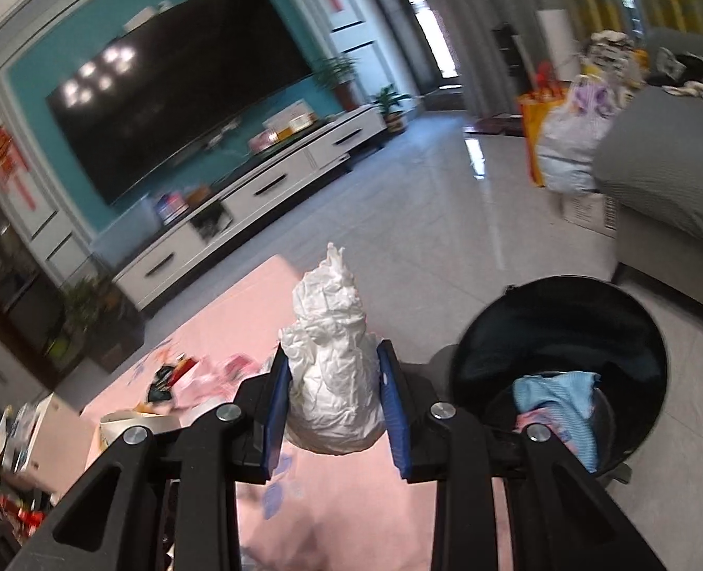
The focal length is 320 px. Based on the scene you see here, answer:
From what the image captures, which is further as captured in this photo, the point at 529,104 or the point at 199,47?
the point at 199,47

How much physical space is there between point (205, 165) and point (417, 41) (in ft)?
6.936

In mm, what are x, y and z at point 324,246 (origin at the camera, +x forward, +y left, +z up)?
(1507, 126, 182)

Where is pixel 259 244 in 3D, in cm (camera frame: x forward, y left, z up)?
(188.2, 55.0, 24.7)

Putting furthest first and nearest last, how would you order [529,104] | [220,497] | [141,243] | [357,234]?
[141,243] → [357,234] → [529,104] → [220,497]

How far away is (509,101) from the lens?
1703 mm

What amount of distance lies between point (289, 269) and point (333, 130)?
170.9cm

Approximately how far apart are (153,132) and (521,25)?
2.340 metres

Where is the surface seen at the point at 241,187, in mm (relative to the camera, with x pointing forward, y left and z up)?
(1835, 671, 593)

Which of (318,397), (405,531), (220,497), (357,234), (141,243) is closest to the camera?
(220,497)

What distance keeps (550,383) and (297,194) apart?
77.84 inches

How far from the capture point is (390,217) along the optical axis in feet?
4.765

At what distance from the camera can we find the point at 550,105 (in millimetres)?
866

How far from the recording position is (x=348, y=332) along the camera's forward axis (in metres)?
0.103

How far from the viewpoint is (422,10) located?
194.1 centimetres

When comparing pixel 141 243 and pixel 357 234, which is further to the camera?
pixel 141 243

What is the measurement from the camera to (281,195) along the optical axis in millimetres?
1968

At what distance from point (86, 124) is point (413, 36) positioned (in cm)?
268.3

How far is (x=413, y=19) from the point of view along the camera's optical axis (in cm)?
207.7

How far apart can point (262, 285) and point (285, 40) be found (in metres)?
2.105

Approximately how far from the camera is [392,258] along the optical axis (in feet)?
4.009

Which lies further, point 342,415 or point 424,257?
point 424,257

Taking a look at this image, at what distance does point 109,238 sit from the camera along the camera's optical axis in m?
1.608
